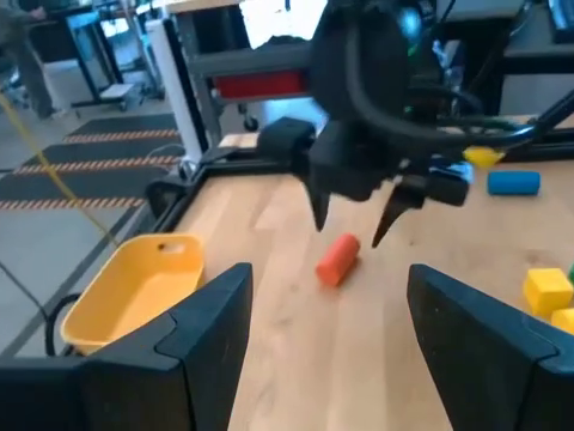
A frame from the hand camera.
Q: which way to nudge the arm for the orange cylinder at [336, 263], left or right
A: Right, no doubt.
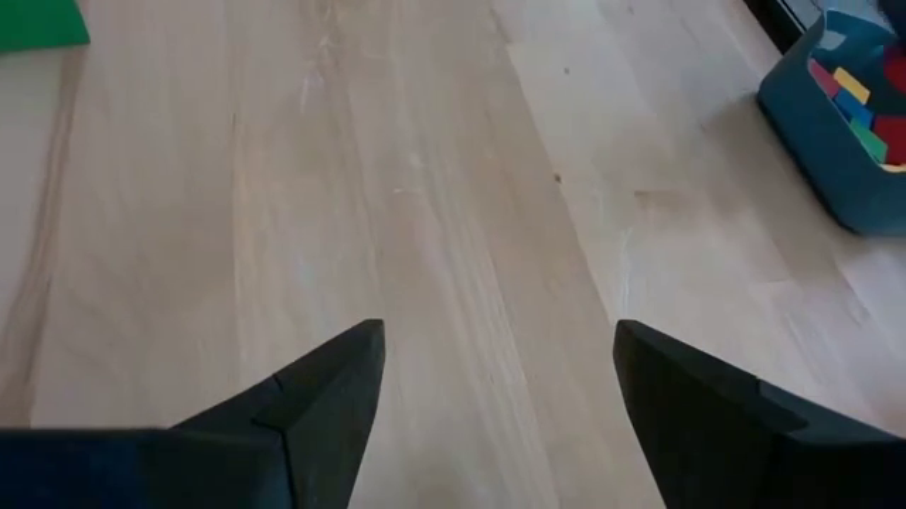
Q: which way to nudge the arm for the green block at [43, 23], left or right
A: Left, no doubt.
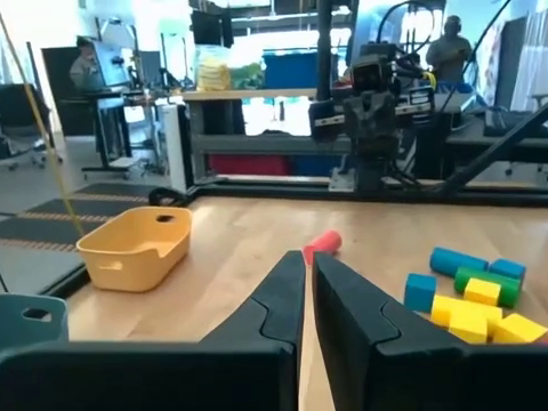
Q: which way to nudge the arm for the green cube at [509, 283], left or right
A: Right, no doubt.
